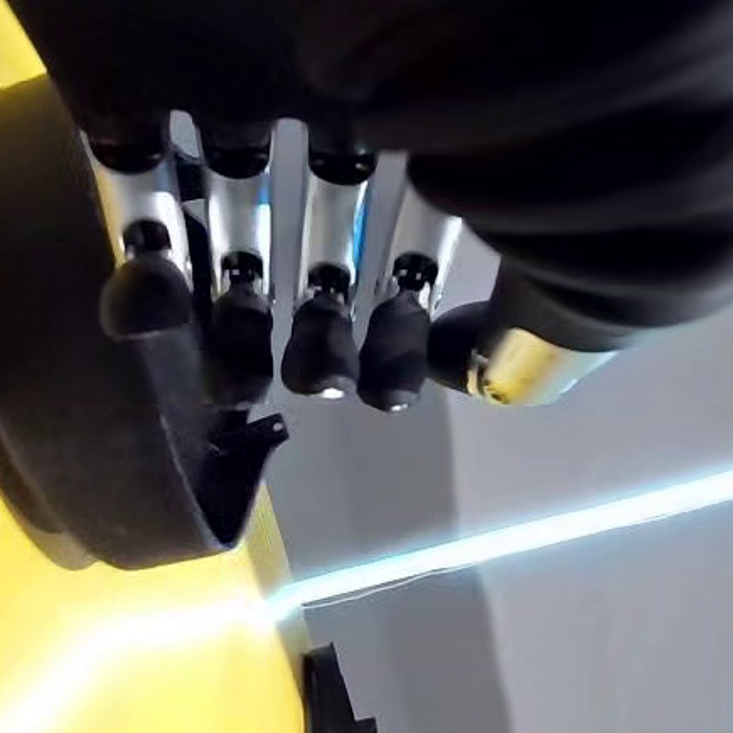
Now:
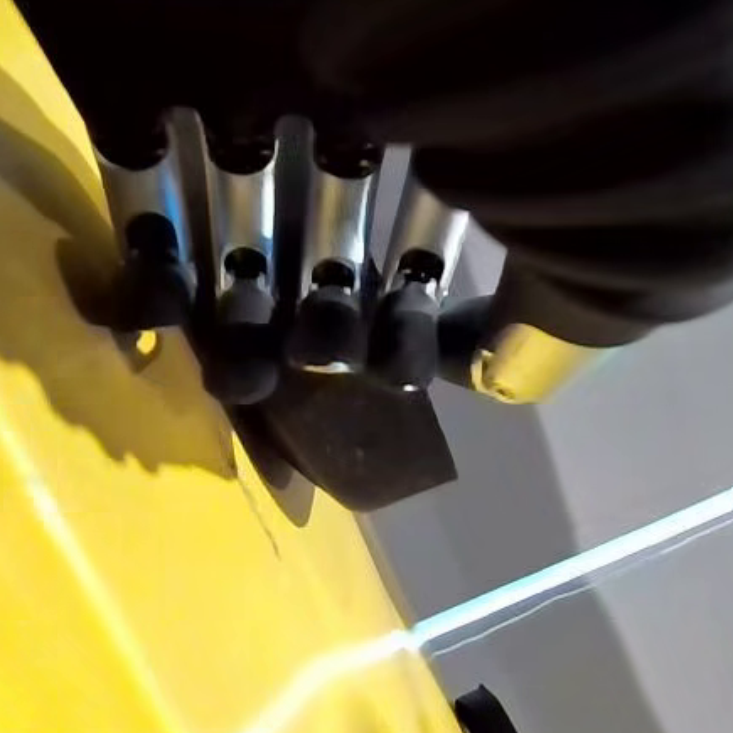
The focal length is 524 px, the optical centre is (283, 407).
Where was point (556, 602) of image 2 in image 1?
[443, 575]
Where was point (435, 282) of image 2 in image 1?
on the gripper
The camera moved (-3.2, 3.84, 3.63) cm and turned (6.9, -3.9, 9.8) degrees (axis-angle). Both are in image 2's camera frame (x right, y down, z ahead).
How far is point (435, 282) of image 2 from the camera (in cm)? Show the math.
In image 1: it moves with the camera, so can't triangulate
Estimated depth ~ 11.2 cm
